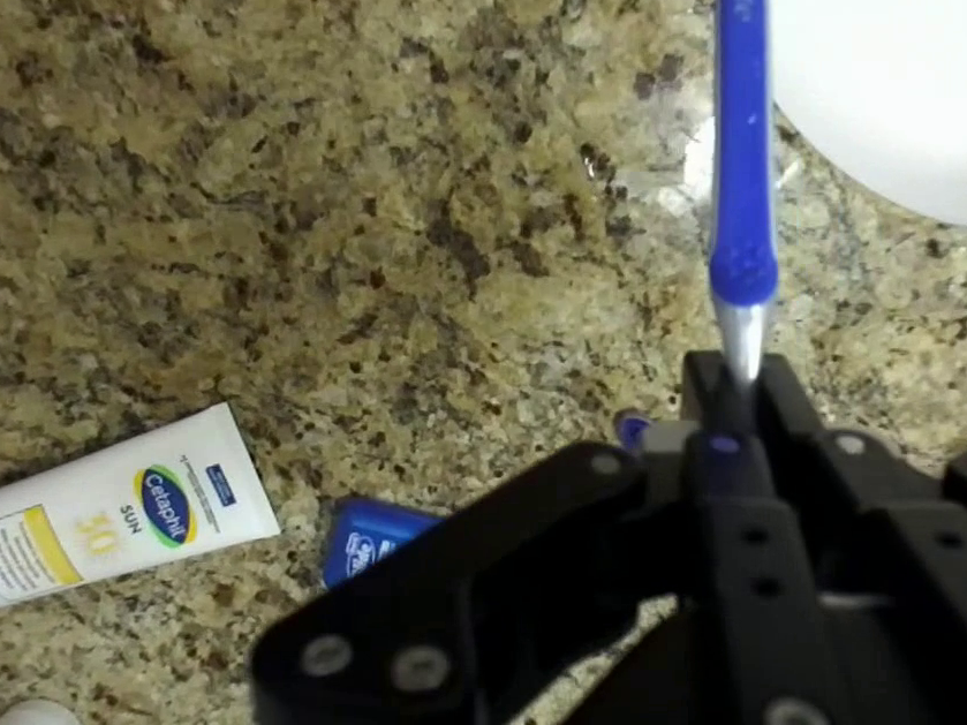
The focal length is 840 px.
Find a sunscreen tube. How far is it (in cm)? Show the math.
Pixel: (76, 522)
Opposite edges: (38, 473), (69, 588)
Span in pixels = √((69 − 38)² + (588 − 473)²) = 119 px
Real span ≈ 4.8 cm
Distance from the camera = focal length × real span / span in pixels = 840 × 4.8 / 119 = 33.9 cm
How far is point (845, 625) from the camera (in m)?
0.092
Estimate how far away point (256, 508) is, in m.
0.348
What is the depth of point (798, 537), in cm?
9.8
